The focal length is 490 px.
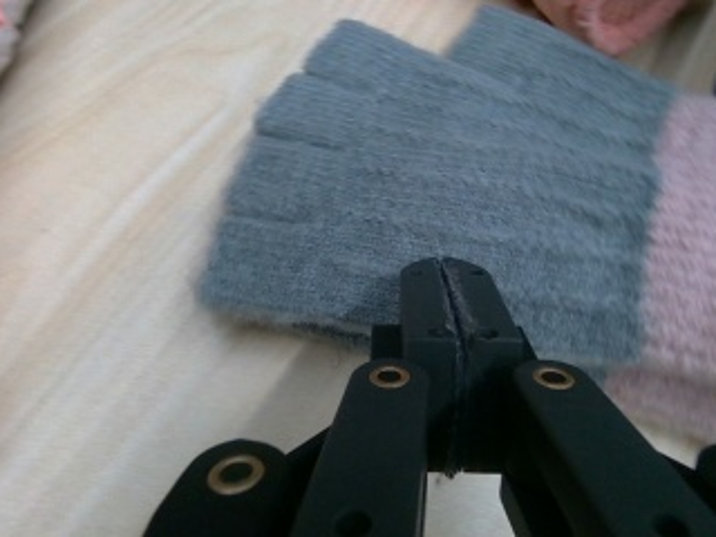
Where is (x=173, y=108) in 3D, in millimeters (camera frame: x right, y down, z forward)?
(-55, -48, 150)

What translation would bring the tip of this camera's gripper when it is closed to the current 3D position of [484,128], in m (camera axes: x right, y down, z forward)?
(0.013, -0.043, 0.009)

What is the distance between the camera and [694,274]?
0.105 meters

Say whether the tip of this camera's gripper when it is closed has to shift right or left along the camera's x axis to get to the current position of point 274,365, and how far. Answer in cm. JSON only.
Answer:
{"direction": "left", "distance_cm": 3.9}

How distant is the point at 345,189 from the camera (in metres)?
0.120

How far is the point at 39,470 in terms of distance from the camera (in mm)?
111

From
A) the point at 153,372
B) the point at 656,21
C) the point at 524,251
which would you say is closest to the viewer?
the point at 524,251

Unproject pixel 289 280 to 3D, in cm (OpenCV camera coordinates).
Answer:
(-1.5, 0.3, 10.7)

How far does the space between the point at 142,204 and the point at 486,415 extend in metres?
0.108

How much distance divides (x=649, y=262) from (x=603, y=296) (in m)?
0.028

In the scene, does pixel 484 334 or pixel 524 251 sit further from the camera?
pixel 524 251

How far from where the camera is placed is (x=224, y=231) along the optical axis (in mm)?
120

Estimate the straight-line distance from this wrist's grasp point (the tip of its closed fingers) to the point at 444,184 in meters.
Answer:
0.028

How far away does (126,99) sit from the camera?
15.1 cm

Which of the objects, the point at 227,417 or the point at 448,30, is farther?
the point at 448,30

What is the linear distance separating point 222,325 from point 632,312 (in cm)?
9.4

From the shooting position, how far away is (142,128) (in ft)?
0.482

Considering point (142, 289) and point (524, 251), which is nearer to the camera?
point (524, 251)

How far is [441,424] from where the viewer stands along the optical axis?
0.076 metres

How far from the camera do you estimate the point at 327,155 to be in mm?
124

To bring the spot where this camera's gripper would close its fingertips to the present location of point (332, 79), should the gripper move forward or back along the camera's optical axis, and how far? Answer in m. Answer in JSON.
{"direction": "forward", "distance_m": 0.031}

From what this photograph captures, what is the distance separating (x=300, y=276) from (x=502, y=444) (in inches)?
2.14

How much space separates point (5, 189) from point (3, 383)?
53 millimetres

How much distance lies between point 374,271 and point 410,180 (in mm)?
34

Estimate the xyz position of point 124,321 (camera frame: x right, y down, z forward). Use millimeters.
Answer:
(-57, 13, 125)

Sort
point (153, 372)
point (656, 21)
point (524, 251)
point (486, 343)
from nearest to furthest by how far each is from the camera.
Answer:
point (486, 343), point (524, 251), point (153, 372), point (656, 21)

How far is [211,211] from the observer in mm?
137
